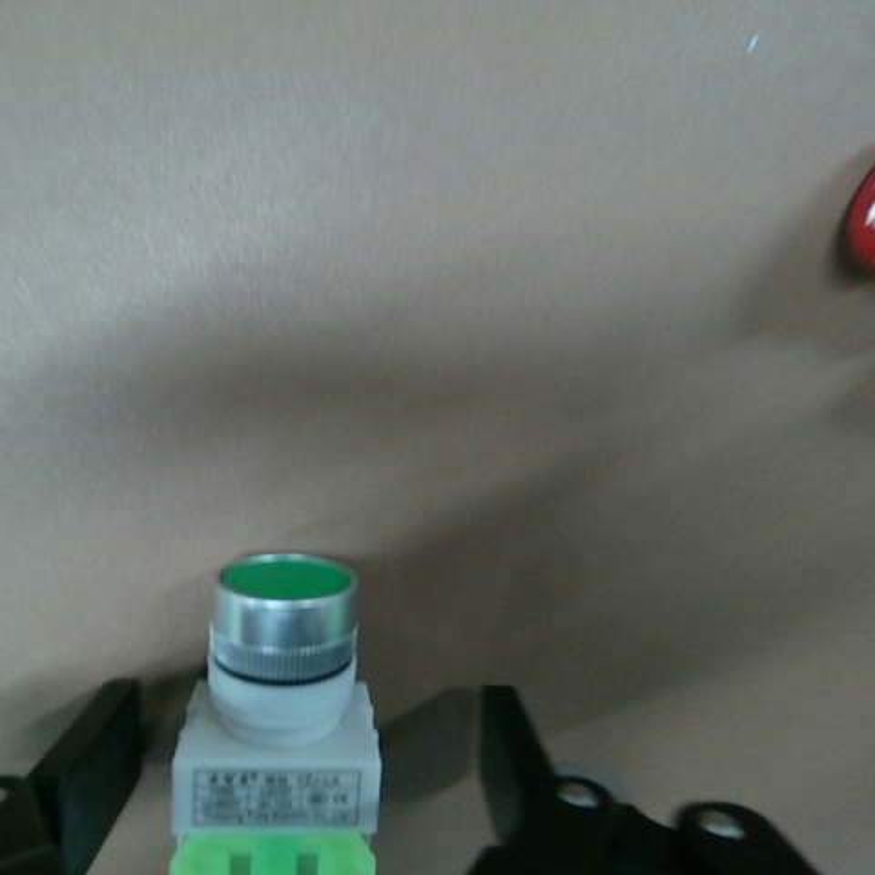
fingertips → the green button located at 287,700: 0.042 m
